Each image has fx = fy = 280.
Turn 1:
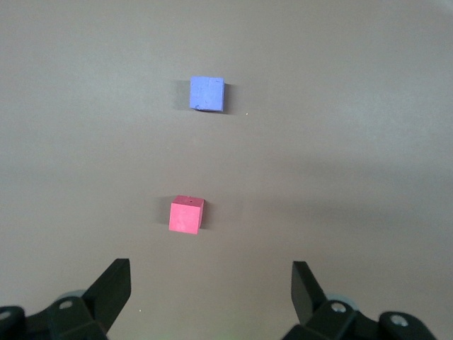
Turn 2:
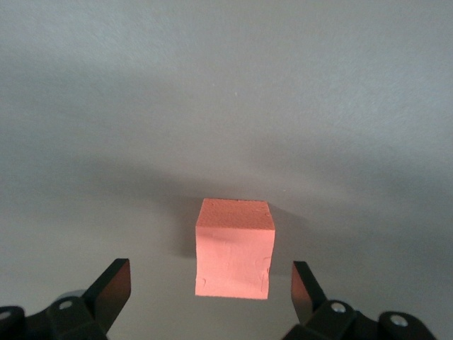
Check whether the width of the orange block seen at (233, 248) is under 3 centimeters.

No

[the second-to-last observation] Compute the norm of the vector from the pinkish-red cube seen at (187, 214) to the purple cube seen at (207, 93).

24.0 centimeters

